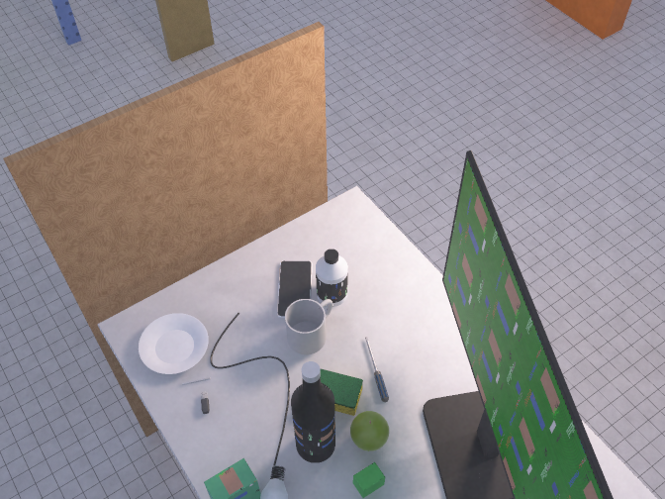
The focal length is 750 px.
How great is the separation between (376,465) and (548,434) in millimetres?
432

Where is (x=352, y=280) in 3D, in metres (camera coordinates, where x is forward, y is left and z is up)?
(1.672, -0.045, -0.069)

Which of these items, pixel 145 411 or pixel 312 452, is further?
pixel 145 411

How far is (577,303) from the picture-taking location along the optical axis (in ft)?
8.755

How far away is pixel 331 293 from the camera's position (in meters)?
1.589

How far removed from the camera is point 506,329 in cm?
114.2

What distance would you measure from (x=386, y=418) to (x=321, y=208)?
55.4 cm

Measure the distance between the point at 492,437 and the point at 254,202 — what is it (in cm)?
86.1

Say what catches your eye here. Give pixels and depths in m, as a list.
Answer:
- phone [293,283]: 1.659 m
- mug [307,321]: 1.605 m
- block [368,479]: 1.358 m
- monitor [504,376]: 1.187 m

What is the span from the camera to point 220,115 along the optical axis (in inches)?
63.71

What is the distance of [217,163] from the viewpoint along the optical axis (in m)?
1.716

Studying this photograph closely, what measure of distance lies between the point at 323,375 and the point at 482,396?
12.79 inches

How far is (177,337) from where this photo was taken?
62.36 inches

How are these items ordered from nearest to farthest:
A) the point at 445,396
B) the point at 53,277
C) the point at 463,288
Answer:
the point at 463,288, the point at 445,396, the point at 53,277

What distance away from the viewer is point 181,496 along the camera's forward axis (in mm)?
2266

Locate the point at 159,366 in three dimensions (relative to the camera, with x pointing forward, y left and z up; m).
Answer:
(1.532, 0.352, -0.239)

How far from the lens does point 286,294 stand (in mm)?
1641

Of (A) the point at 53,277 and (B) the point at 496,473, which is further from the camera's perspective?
(A) the point at 53,277
